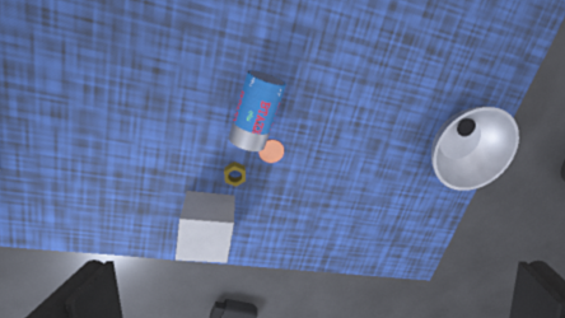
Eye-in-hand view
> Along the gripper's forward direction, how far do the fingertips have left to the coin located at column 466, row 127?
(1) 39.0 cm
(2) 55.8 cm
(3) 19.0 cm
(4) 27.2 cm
4
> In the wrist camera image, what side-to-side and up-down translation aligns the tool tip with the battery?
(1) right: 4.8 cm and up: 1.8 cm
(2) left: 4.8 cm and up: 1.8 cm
2
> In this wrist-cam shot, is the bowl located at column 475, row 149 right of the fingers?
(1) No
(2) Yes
2
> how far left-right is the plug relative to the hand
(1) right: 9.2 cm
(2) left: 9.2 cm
2
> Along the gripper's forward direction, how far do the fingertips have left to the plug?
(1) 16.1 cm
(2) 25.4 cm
2
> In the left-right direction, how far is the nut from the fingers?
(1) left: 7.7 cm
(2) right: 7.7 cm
1
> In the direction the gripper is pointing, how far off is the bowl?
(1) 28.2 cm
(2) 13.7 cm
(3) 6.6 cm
1
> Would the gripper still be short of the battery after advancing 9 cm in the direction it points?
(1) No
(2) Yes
2
